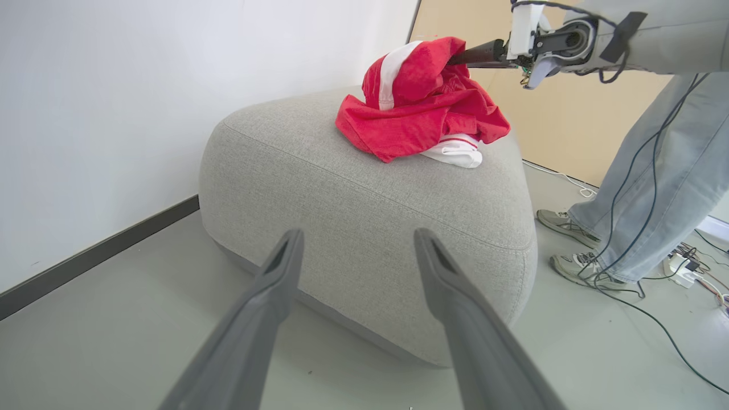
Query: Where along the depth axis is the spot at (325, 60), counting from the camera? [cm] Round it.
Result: 95 centimeters
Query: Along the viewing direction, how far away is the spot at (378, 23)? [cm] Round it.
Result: 120 centimeters
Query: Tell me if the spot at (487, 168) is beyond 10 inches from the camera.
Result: Yep
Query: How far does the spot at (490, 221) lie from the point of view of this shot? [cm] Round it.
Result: 34 centimeters
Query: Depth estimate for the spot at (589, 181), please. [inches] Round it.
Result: 62 inches
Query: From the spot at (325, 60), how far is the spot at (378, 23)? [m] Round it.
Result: 0.43 meters
